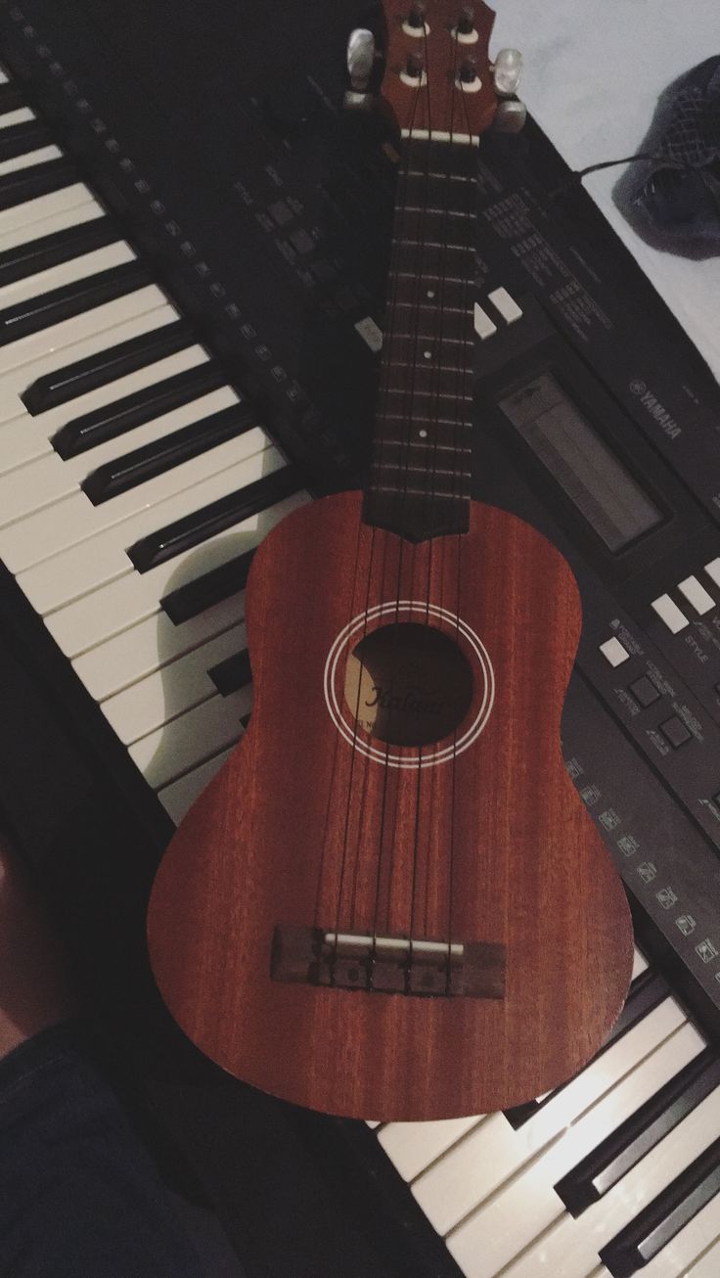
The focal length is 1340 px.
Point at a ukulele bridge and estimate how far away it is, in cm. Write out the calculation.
Pixel: (388, 963)
Opposite edges: (273, 955), (503, 973)
Apparent size = √((503 − 273)² + (973 − 955)²) = 231 px
Physical size ≈ 8.8 cm
Depth = focal length × physical size / apparent size = 1340 × 8.8 / 231 = 51.0 cm
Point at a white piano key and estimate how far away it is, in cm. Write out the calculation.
Pixel: (535, 1134)
Opposite edges: (426, 1210), (681, 1011)
Apparent size = √((681 − 426)² + (1210 − 1011)²) = 323 px
Physical size ≈ 13.4 cm
Depth = focal length × physical size / apparent size = 1340 × 13.4 / 323 = 55.6 cm
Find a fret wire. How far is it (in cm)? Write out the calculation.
Pixel: (420, 492)
Opposite edges: (375, 485), (466, 498)
Apparent size = √((466 − 375)² + (498 − 485)²) = 92 px
Physical size ≈ 4.0 cm
Depth = focal length × physical size / apparent size = 1340 × 4.0 / 92 = 58.3 cm
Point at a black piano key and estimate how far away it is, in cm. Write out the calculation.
Pixel: (213, 519)
Opposite edges: (132, 561), (299, 475)
Apparent size = √((299 − 132)² + (561 − 475)²) = 188 px
Physical size ≈ 8.5 cm
Depth = focal length × physical size / apparent size = 1340 × 8.5 / 188 = 60.6 cm
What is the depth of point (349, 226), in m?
0.647
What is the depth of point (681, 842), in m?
0.578
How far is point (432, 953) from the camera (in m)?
0.513
